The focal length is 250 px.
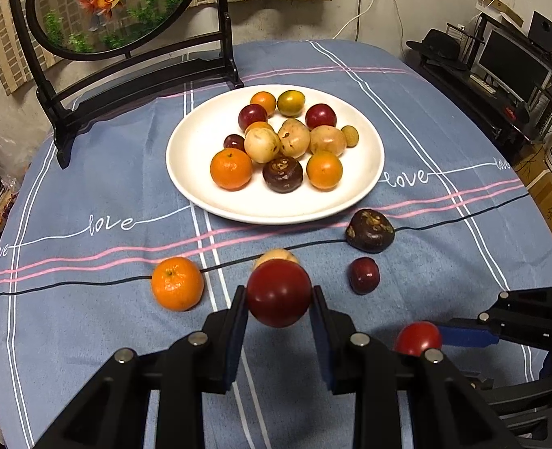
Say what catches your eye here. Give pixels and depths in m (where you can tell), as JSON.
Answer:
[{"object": "blue cloth", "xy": [74, 315], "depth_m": 0.183}, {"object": "dark red plum", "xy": [279, 292], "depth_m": 0.104}, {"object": "white plate", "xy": [350, 190]}]

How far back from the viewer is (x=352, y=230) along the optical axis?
22.9cm

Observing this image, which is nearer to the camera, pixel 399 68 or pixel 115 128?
pixel 115 128

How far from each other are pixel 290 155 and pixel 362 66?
13.68 inches

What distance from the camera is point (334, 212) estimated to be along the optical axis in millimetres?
212

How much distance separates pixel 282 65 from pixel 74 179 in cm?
42.7

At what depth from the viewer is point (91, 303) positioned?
19.3 cm

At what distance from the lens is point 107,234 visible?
23.4 cm

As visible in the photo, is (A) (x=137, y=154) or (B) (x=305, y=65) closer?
(A) (x=137, y=154)

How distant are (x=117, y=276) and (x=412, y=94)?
54.7 centimetres

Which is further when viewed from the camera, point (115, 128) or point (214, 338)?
point (115, 128)

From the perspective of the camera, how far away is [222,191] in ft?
0.853

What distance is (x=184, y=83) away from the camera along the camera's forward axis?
0.377m

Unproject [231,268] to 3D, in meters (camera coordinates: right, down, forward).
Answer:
(-0.041, 0.040, 0.224)

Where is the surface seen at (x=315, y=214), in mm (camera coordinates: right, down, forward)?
(34, -8, 210)

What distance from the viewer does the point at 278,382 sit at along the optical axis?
0.560 feet

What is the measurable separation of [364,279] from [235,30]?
1077 millimetres

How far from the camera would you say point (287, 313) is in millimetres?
104
